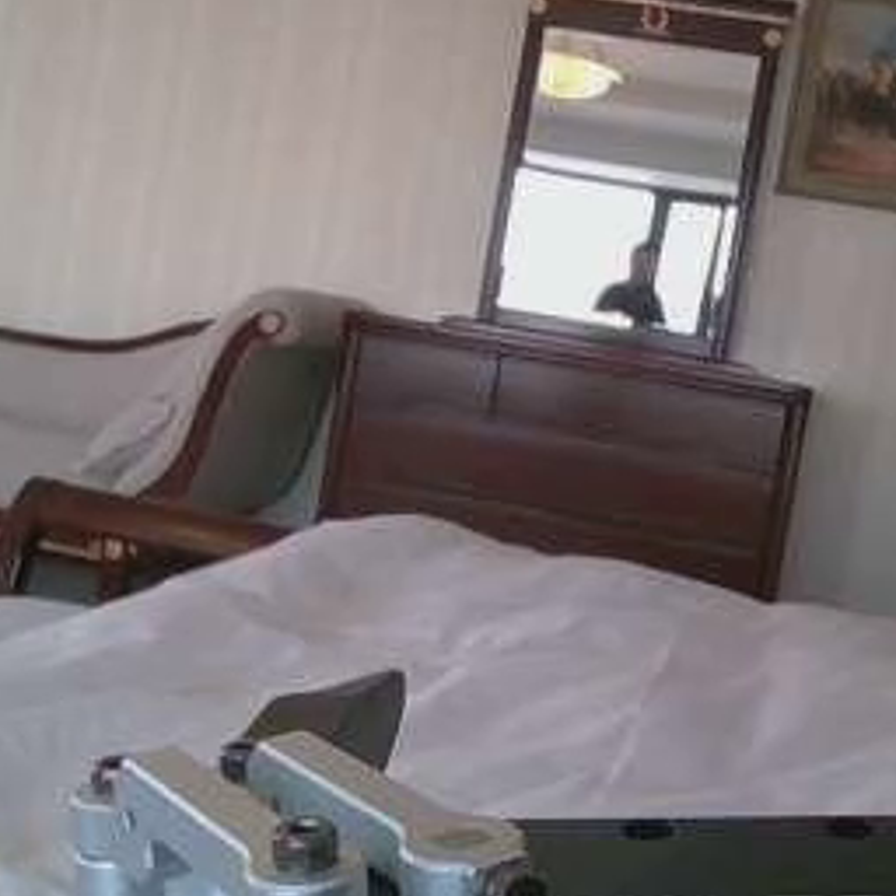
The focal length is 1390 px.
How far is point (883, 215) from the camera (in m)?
3.684
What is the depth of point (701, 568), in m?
3.280
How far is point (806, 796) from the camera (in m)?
1.009
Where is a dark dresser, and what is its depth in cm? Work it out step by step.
Position in the image: (596, 449)
Opposite edges: (338, 404), (792, 488)
Apparent size = √((792 - 338)² + (488 - 404)²) = 462 px
Physical size ≈ 111.9 cm
Distance = focal length × physical size / apparent size = 1390 × 111.9 / 462 = 336.7 cm
